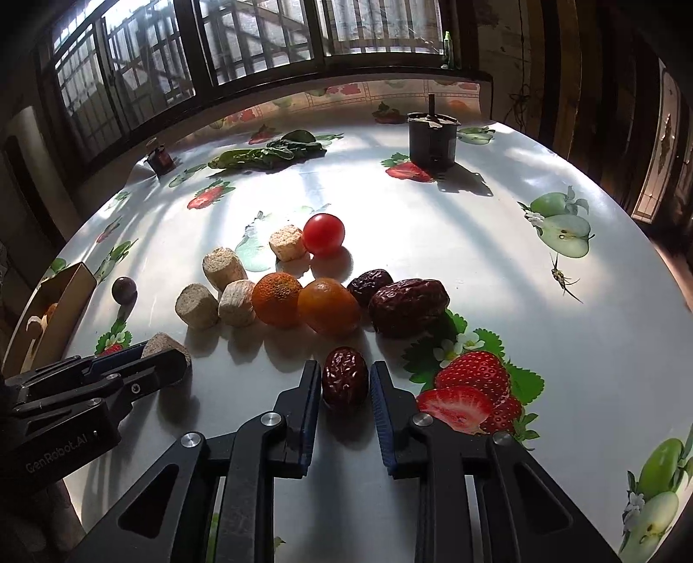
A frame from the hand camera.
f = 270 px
Report the point-to-point distance between the point at (255, 387) and the point at (312, 116). (Unit: mm) 541 mm
Report the point-to-point distance between the point at (267, 247) and the point at (302, 312). (Unit: mm) 97 mm
Report the point-to-point distance between the point at (274, 202) and the point at (534, 282). (Unit: mm) 246 mm
farther from camera: the point at (274, 202) or the point at (302, 312)? the point at (274, 202)
distance camera the point at (534, 282)
(Unit: mm) 149 mm
The point at (357, 194) — depth? (Unit: mm) 243 mm
Give the depth of the point at (267, 247) relative to the camera. (Unit: mm) 208 mm
Would the point at (312, 116) be farther from the viewpoint than the point at (255, 387)? yes
